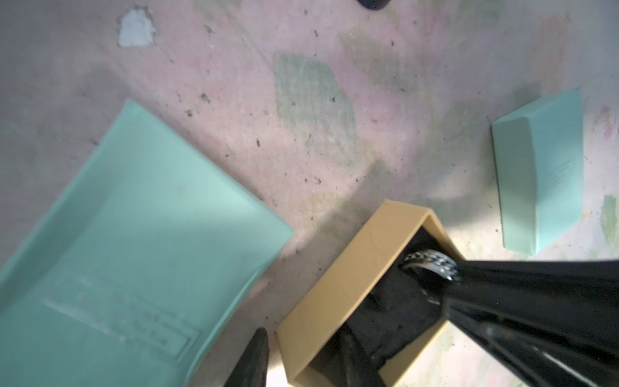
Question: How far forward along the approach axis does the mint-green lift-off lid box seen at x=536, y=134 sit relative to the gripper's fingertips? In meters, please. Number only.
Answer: 0.053

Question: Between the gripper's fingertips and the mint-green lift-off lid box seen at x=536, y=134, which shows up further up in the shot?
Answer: the mint-green lift-off lid box seen at x=536, y=134

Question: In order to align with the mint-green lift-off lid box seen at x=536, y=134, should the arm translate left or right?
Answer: right

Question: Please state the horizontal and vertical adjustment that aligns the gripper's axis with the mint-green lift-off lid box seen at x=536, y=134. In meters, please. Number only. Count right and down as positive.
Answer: 0.121, -0.069

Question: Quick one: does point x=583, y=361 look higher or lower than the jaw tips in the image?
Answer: lower

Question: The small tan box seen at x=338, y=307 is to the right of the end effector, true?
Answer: yes

